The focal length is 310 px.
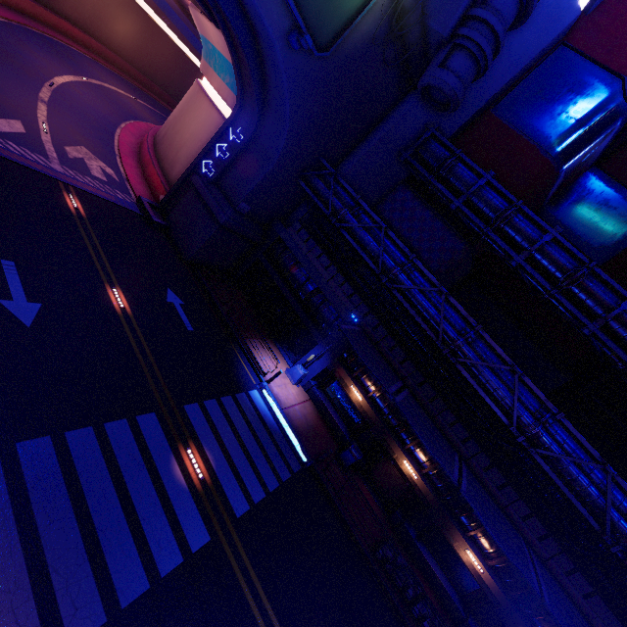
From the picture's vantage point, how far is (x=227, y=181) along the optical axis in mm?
20109

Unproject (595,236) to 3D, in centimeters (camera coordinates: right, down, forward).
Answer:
(2225, -608, 2477)

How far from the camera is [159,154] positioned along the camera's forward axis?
1001 inches

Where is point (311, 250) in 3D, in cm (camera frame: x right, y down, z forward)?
(-17, -435, 2158)

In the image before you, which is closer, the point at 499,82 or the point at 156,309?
the point at 156,309

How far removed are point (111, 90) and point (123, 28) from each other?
13.1m

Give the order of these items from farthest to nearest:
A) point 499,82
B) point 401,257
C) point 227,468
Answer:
1. point 499,82
2. point 401,257
3. point 227,468

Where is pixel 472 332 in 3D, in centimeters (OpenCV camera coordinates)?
(836, 100, 1647)

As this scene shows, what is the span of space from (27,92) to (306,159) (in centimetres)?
1797

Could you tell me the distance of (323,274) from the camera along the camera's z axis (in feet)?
68.4

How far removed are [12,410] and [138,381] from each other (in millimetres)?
3757

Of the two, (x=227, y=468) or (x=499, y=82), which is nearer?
(x=227, y=468)

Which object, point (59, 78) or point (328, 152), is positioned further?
point (59, 78)

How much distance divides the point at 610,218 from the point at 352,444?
86.8 ft

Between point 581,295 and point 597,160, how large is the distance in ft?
49.7

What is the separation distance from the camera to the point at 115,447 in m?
9.45

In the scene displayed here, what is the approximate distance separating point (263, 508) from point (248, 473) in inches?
54.9

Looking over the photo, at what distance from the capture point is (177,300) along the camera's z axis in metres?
17.0

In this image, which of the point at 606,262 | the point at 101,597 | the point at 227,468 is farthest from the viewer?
the point at 606,262

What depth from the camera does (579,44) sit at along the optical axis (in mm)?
19547

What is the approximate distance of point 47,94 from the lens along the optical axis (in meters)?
21.6

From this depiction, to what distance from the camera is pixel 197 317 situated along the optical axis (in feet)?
56.7

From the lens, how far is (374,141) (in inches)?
831
